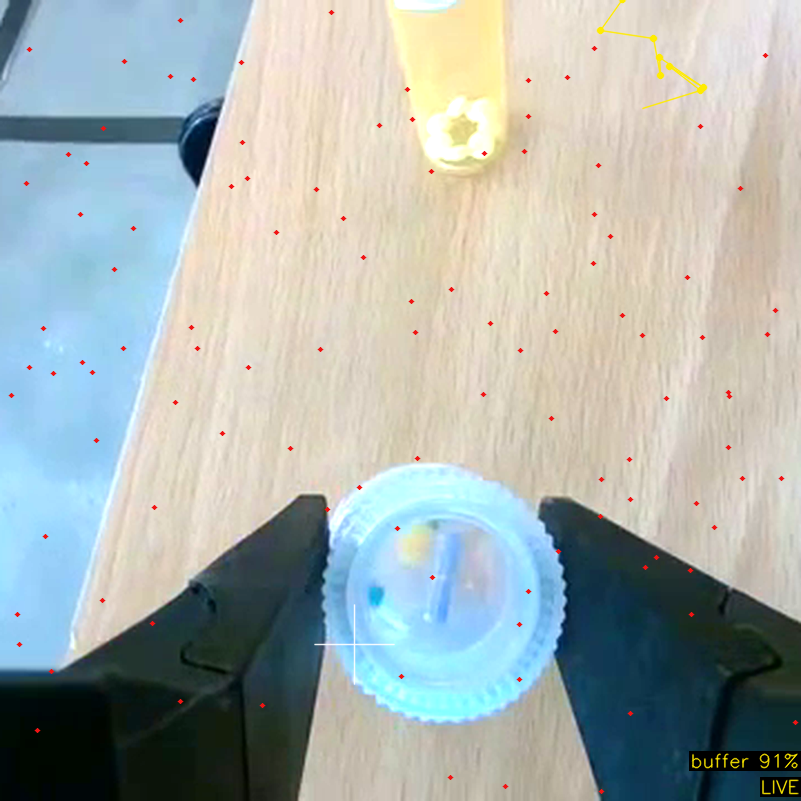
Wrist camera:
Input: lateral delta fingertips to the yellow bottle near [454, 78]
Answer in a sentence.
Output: The arm's lateral step to align the jaws with the yellow bottle near [454, 78] is 0.6 cm to the right.
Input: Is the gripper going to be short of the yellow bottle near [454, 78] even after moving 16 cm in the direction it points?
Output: No.
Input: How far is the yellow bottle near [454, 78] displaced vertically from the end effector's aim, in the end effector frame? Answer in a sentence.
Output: The up/down move of the end effector in its own frame that lines it up with the yellow bottle near [454, 78] is 6.9 cm up.
